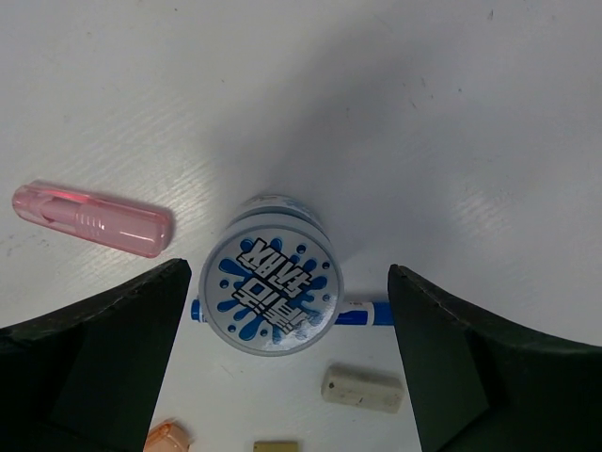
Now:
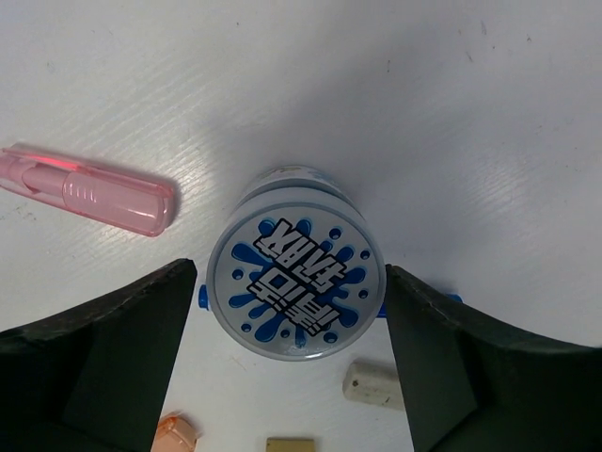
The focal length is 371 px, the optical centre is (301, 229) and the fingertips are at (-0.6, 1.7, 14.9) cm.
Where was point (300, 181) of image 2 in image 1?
[274, 208]
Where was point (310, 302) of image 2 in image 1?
[283, 306]
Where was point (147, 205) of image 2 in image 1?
[147, 231]
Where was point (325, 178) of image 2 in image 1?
[297, 204]
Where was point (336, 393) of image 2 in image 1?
[315, 395]
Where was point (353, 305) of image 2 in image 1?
[318, 307]
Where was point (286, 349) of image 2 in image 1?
[265, 346]
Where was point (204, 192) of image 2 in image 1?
[196, 219]
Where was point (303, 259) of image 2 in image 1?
[276, 270]
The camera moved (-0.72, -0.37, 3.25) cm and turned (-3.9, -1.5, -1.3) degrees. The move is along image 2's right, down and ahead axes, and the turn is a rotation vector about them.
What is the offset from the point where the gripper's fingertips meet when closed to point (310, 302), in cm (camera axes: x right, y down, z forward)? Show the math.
Same point in image 1: (283, 306)
Lens distortion: small
With the camera's turn undone = (283, 306) rotated by (3.9, 1.5, 1.3) degrees = (291, 280)
Disparity in y = 280 - 302 = -22 px
Pixels from centre = 280 - 229 = 51 px
Depth = (focal length * move down - pixels from centre * move ahead) / disparity = (371 * (-0.37) - 51 * 3.25) / (-22) = (-137.27 - 165.75) / (-22) = -303.02 / (-22) = 13.8 cm
Right of the camera = (x - centre x) * depth / focal length = (310 - 301) * 13.8 / 371 = 0.3 cm
Down from the camera = (y - centre y) * depth / focal length = (302 - 229) * 13.8 / 371 = 2.7 cm
From the fingertips = (right, down, depth) - fingertips = (0.3, 2.7, 13.8) - (-0.6, 1.7, 14.9) = (0.9, 1.0, -1.1) cm
If I closed now, would that point be between the fingertips? yes
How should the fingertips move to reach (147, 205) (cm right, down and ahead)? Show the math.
Same point in image 1: (147, 231)
Lens distortion: small
With the camera's turn undone = (147, 231) rotated by (3.9, 1.5, 1.3) degrees = (158, 202)
Disparity in x = 158 - 147 = 11 px
Pixels from centre = 158 - 301 = -143 px
Depth = (focal length * move right - pixels from centre * move ahead) / disparity = (371 * (-0.72) - (-143) * 3.25) / 11 = (-267.12 - (-464.75)) / 11 = 197.63 / 11 = 18.0 cm
Right of the camera = (x - centre x) * depth / focal length = (147 - 301) * 18.0 / 371 = -7.5 cm
Down from the camera = (y - centre y) * depth / focal length = (205 - 229) * 18.0 / 371 = -1.2 cm
From the fingertips = (right, down, depth) - fingertips = (-7.5, -1.2, 18.0) - (-0.6, 1.7, 14.9) = (-6.9, -2.9, 3.1) cm
If I closed now, would that point be between the fingertips? no
